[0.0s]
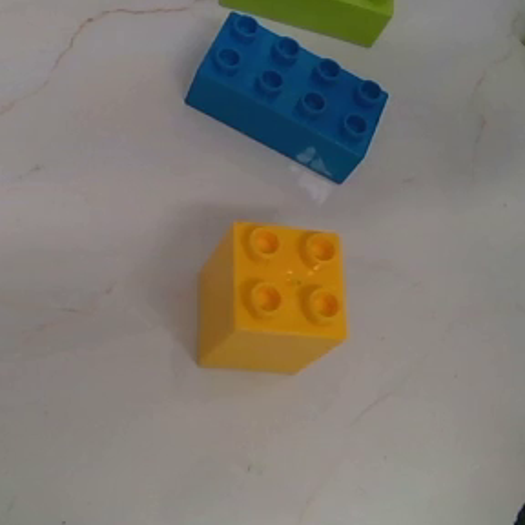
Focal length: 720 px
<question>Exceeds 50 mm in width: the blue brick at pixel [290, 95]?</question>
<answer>no</answer>
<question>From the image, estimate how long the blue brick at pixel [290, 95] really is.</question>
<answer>63 mm</answer>
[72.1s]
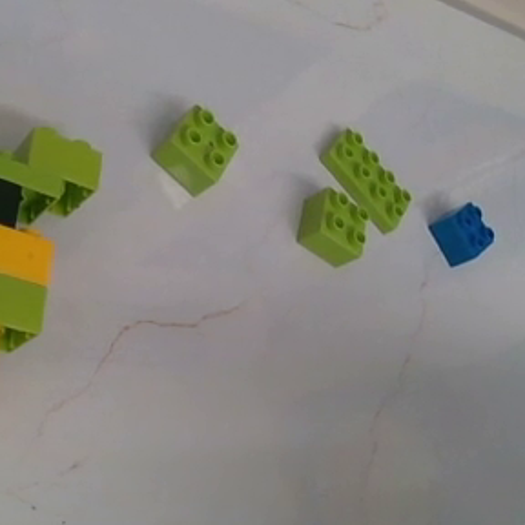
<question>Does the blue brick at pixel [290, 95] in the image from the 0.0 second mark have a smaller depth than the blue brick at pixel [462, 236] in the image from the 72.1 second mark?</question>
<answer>yes</answer>
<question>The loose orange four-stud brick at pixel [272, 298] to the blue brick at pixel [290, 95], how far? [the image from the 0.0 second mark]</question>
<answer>86 mm</answer>
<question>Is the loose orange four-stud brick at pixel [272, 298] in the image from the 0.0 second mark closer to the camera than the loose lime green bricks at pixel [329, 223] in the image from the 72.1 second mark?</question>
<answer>yes</answer>
